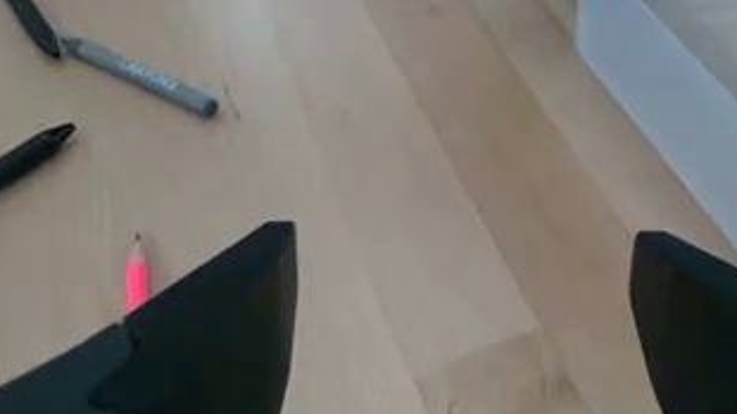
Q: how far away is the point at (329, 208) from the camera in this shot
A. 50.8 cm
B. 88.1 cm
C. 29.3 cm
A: C
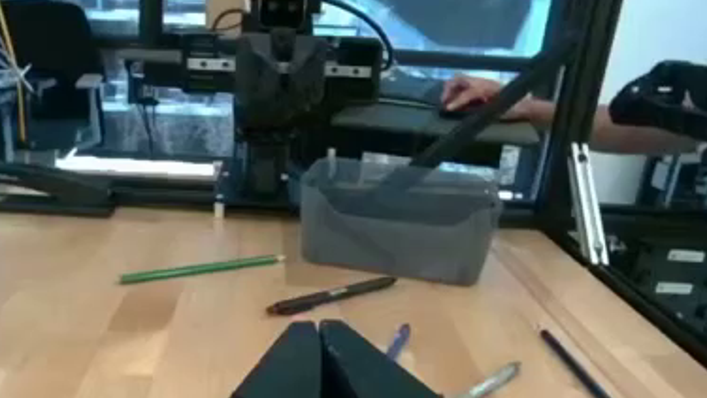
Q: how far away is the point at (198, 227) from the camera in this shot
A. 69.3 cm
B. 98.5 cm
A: A
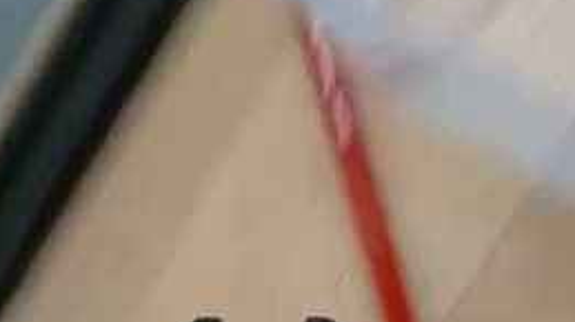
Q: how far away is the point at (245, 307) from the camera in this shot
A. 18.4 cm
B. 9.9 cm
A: A
